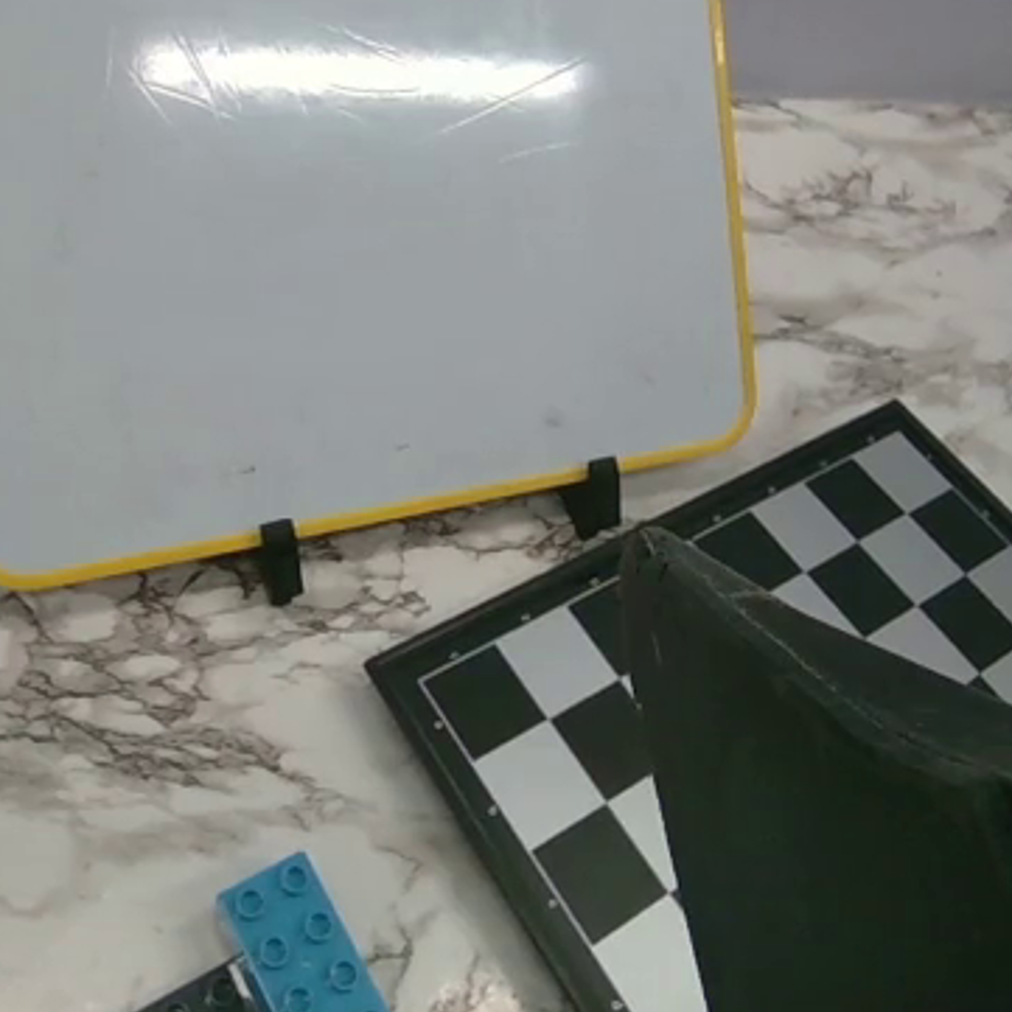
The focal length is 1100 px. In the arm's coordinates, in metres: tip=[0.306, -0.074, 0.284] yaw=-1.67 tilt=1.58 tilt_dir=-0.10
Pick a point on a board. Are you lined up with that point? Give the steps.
Board: at (292, 110)
Going straight down, the gripper lands at: (193, 1003)
Gap right in the image ≈ 0.004 m
Gap up in the image ≈ 0.281 m
Image right, in the arm's axes = (cos(yaw), sin(yaw)) = (cos(-1.67), sin(-1.67)) = (-0.099, -0.995)
Image up, in the arm's axes = (-sin(yaw), cos(yaw)) = (0.995, -0.099)
Move = gap right × image right + gap up × image up = 0.004 × (-0.099, -0.995) + 0.281 × (0.995, -0.099) = (0.279, -0.032) m
Goal = tip + move = (0.306, -0.074) + (0.279, -0.032) = (0.585, -0.106) m
Length of the move = √(0.279² + (-0.032)²) = 0.281 m
Lined up (within 0.02 m)? 0.281 ≥ 0.02, so no
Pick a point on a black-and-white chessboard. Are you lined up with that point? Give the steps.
Black-and-white chessboard: at (870, 531)
Going straight down, the gripper lands at: (193, 1003)
Gap right in the image ≈ 0.283 m
Gap up in the image ≈ 0.197 m
Image right, in the arm's axes = (cos(yaw), sin(yaw)) = (cos(-1.67), sin(-1.67)) = (-0.099, -0.995)
Image up, in the arm's axes = (-sin(yaw), cos(yaw)) = (0.995, -0.099)
Move = gap right × image right + gap up × image up = 0.283 × (-0.099, -0.995) + 0.197 × (0.995, -0.099) = (0.168, -0.301) m
Goal = tip + move = (0.306, -0.074) + (0.168, -0.301) = (0.474, -0.375) m
Length of the move = √(0.168² + (-0.301)²) = 0.345 m
Lined up (within 0.02 m)? 0.345 ≥ 0.02, so no
